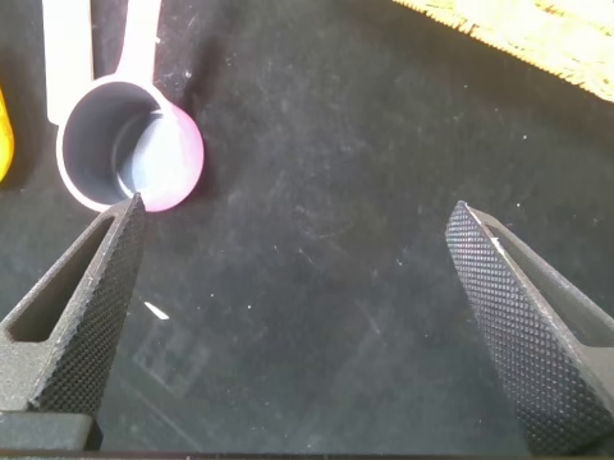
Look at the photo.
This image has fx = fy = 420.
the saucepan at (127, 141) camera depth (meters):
0.312
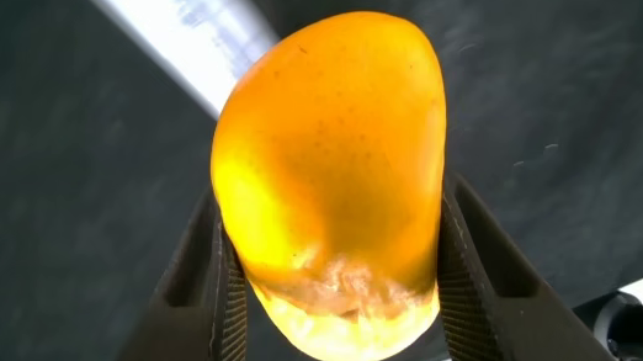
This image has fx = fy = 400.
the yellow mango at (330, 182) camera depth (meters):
0.076
